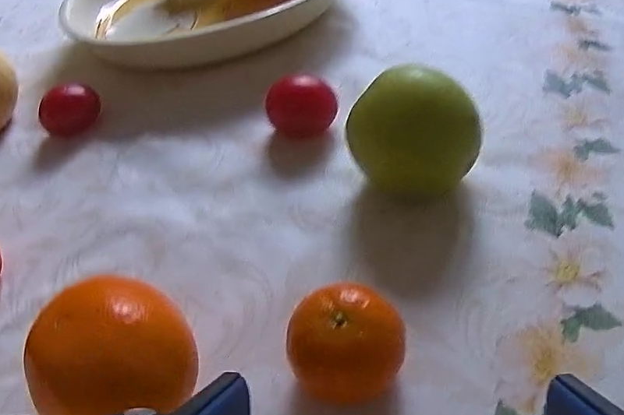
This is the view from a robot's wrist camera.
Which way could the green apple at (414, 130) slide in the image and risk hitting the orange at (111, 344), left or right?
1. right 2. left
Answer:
2
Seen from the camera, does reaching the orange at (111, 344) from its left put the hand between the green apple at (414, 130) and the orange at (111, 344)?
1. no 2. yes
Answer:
1
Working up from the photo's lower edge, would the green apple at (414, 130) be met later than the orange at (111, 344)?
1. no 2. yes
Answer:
2
